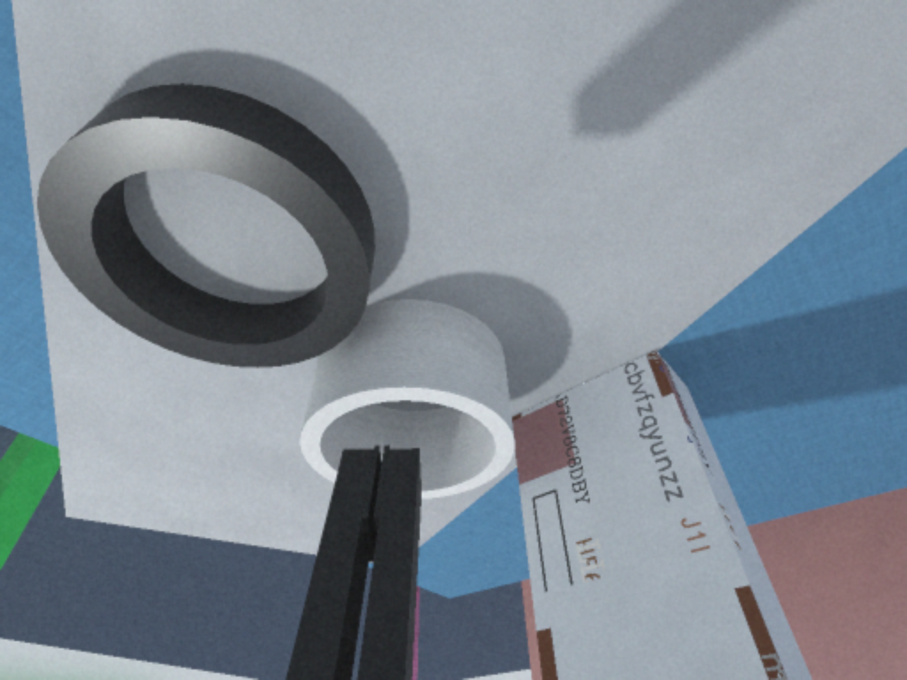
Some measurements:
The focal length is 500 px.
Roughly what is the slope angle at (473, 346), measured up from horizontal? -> 90 deg
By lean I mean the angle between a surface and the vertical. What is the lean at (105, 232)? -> 0 deg
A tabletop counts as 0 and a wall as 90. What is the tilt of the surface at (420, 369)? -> 90 deg
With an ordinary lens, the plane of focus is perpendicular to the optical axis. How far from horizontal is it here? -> 47 deg
